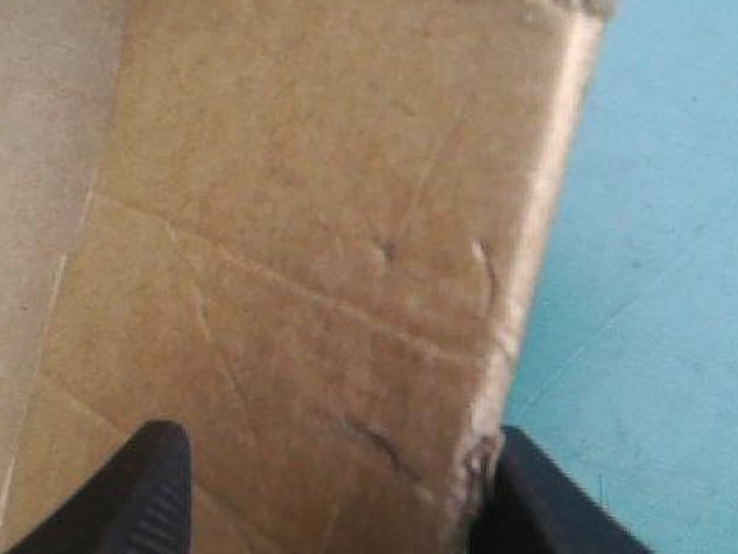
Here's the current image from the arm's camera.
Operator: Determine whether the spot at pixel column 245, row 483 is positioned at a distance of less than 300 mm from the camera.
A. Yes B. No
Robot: A
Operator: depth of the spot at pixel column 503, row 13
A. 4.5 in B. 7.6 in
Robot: A
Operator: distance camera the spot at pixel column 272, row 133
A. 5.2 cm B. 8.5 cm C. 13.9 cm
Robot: C
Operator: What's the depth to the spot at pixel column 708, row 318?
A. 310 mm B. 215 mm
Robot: B
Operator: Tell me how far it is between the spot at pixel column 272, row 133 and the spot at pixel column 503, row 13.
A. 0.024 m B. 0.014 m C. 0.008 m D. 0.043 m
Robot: D
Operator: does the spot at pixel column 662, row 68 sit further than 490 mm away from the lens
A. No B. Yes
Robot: A
